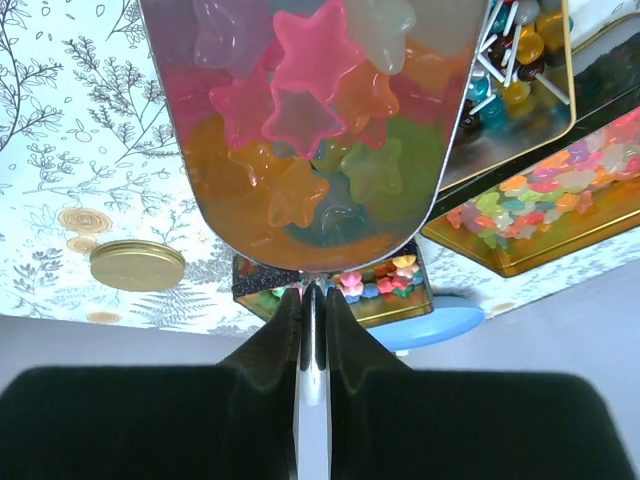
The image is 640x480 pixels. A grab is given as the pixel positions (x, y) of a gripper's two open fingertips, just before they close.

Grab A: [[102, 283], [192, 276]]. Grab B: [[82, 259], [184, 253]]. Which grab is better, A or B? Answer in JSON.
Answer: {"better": "B", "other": "slips"}

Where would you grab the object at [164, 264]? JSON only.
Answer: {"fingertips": [[86, 261], [187, 269]]}

